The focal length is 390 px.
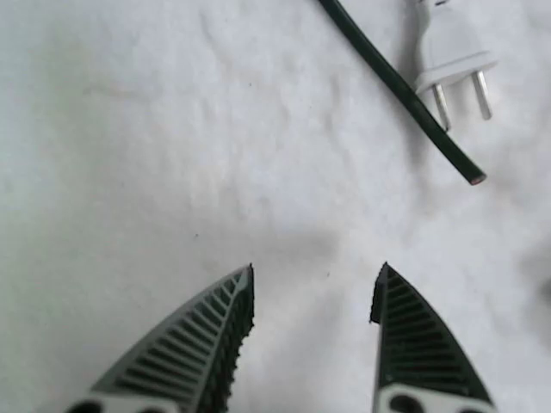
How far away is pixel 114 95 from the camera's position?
149 millimetres

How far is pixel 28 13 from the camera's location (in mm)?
151

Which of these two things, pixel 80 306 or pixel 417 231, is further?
pixel 80 306

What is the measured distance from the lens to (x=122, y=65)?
0.147 m

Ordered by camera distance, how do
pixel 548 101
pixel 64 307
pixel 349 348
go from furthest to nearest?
pixel 64 307
pixel 349 348
pixel 548 101

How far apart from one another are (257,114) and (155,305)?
86 millimetres

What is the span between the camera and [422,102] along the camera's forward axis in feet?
0.413

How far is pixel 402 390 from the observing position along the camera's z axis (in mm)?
75

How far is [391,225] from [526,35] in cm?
7.3

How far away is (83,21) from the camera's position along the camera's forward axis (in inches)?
5.79

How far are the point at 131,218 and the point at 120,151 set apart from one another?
0.026 m

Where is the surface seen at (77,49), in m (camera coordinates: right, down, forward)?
(-0.076, -0.061, 0.149)

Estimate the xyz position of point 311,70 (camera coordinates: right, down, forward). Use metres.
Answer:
(0.012, -0.048, 0.135)

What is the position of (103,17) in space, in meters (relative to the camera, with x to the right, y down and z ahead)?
(-0.064, -0.071, 0.145)

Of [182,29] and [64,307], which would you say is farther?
[64,307]

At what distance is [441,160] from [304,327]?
7.7 centimetres

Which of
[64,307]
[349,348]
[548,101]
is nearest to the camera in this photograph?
[548,101]

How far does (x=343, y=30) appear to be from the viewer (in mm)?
129

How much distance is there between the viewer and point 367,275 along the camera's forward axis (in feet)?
0.461

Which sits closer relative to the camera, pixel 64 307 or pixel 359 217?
pixel 359 217

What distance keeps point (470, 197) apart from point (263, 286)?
79 millimetres

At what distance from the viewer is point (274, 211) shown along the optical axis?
14.3 cm

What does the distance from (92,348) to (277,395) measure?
8.0 centimetres
